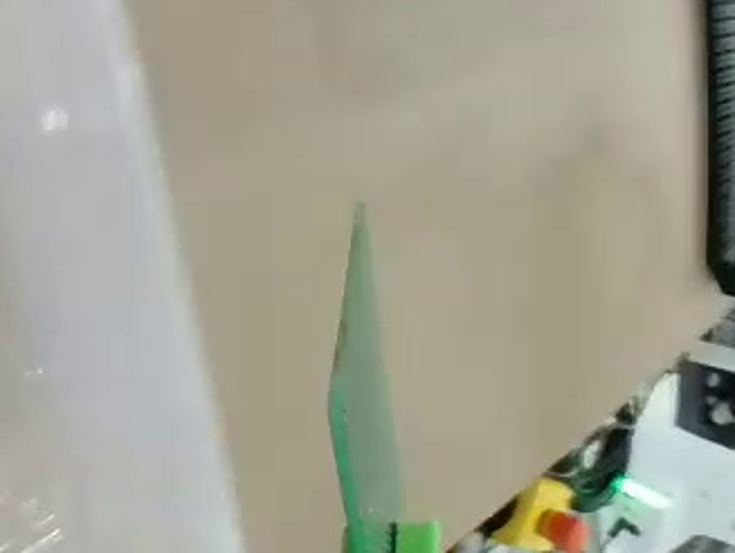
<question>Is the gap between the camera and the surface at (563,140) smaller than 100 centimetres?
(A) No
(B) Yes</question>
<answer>(B) Yes</answer>
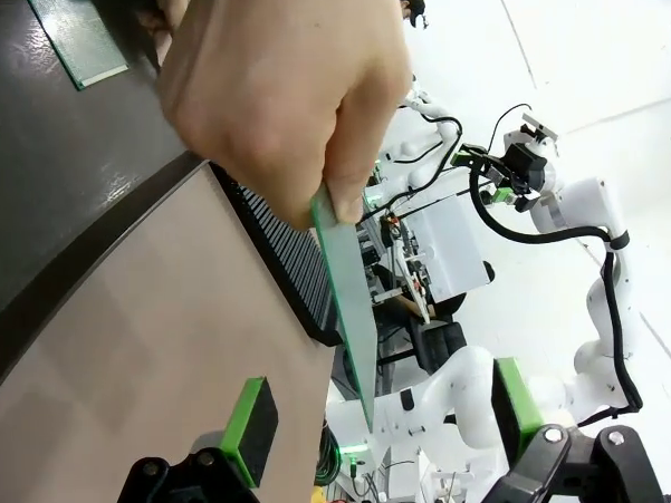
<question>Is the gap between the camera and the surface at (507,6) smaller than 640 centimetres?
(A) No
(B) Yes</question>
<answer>(B) Yes</answer>
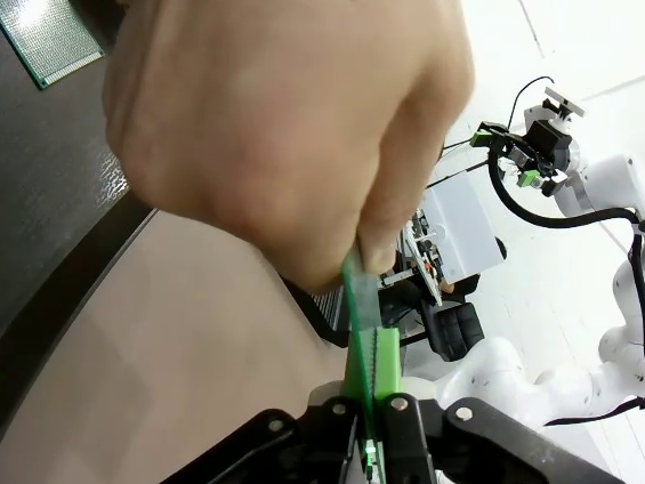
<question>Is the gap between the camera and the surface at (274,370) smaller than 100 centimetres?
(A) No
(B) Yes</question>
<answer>(B) Yes</answer>
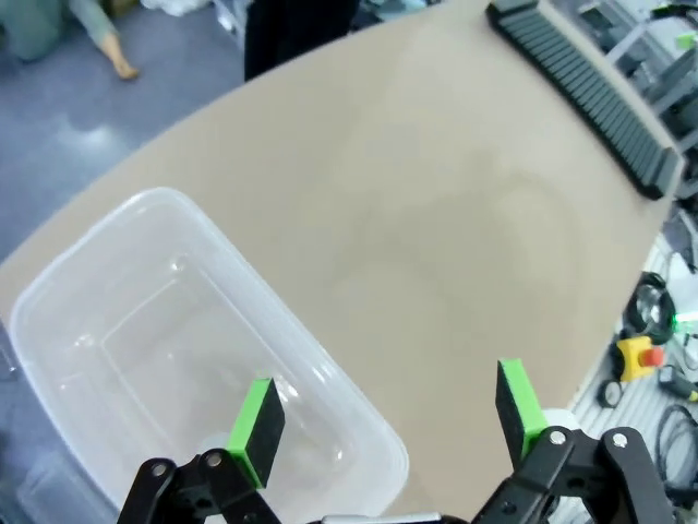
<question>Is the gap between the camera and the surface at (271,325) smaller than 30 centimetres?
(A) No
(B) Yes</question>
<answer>(A) No</answer>
